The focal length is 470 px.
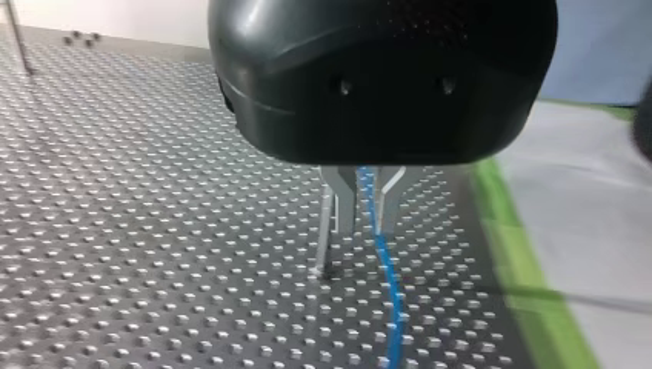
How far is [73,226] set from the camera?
38.7 centimetres

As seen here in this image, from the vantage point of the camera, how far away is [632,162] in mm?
646

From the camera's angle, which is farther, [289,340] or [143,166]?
[143,166]

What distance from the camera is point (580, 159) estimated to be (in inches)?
24.41

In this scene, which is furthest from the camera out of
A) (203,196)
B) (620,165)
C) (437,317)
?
(620,165)

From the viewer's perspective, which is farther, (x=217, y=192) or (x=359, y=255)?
(x=217, y=192)

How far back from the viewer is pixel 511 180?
1.769ft

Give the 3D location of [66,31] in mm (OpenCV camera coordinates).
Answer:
(-405, -257, 718)

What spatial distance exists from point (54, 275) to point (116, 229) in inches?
2.38

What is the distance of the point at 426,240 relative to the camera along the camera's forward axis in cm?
43.0

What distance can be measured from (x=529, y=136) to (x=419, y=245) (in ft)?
1.06

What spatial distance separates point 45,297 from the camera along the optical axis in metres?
0.33

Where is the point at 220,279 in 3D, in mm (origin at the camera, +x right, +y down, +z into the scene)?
(-86, 62, 365)

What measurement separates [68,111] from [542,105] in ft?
2.20

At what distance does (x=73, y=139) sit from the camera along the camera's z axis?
19.26 inches

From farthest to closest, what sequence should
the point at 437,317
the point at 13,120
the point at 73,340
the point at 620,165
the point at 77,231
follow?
the point at 620,165
the point at 13,120
the point at 77,231
the point at 437,317
the point at 73,340

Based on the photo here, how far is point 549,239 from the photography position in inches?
18.15

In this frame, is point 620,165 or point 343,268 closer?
point 343,268

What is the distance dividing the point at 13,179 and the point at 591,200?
1.967 feet

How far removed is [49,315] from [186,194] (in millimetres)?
158

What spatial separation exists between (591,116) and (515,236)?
1.336 feet

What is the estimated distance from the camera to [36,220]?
0.39 meters

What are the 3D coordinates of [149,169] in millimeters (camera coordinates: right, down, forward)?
(-179, -29, 463)
